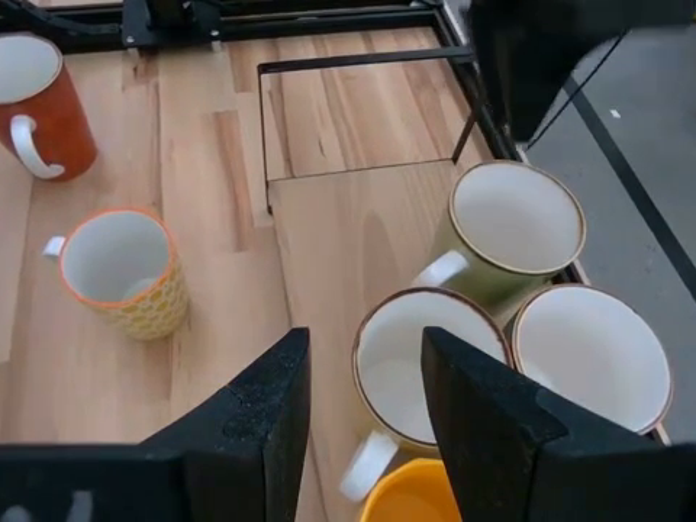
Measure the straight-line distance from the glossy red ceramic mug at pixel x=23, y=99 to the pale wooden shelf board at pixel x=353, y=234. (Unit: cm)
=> 31.4
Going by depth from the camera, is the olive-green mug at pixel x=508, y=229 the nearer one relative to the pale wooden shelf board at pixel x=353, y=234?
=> yep
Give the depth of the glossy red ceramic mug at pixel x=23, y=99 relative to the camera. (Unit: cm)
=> 39.4
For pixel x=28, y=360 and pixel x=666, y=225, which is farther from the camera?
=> pixel x=666, y=225
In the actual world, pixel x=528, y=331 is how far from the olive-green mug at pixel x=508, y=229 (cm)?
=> 7.3
